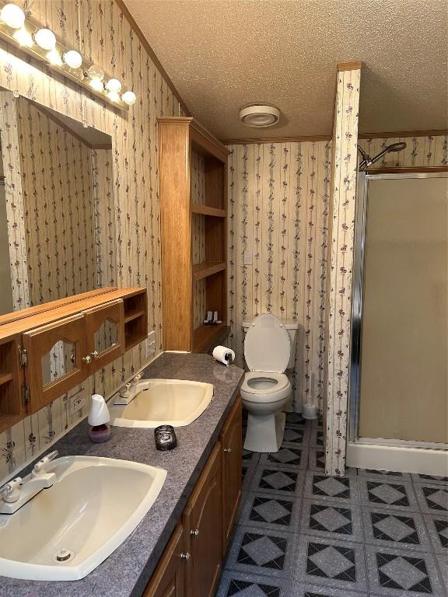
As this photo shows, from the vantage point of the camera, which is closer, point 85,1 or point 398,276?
point 85,1

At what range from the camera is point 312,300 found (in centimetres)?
376

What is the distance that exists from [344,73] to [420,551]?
253 cm

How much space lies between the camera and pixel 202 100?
2.99 m

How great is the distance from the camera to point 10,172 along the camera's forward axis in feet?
4.42

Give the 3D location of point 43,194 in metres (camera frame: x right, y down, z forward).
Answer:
(-0.61, -0.35, 1.51)

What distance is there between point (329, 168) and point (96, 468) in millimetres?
2969

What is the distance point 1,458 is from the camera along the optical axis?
4.33 ft

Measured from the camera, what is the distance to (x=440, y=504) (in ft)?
8.47

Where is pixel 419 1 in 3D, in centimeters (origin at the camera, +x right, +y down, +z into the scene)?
(86, -131, 198)

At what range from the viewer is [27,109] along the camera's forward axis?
4.73 ft

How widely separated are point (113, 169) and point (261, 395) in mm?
1763

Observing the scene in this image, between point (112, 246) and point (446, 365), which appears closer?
point (112, 246)

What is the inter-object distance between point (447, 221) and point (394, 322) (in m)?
0.71

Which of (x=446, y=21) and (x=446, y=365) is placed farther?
(x=446, y=365)

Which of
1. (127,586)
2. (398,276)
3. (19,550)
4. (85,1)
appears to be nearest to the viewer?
(127,586)

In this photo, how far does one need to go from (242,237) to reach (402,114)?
4.91 ft

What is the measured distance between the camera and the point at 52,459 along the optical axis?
1.42 metres

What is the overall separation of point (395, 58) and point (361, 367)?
184cm

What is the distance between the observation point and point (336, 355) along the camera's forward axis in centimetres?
278

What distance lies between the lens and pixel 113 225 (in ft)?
6.78

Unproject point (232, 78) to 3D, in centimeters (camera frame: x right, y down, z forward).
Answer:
(5, -132, 270)

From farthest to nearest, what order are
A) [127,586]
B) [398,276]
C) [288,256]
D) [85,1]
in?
[288,256] > [398,276] > [85,1] > [127,586]
